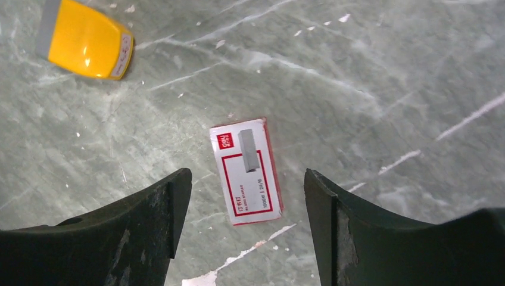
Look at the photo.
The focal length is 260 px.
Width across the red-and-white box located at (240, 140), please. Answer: About 38 millimetres
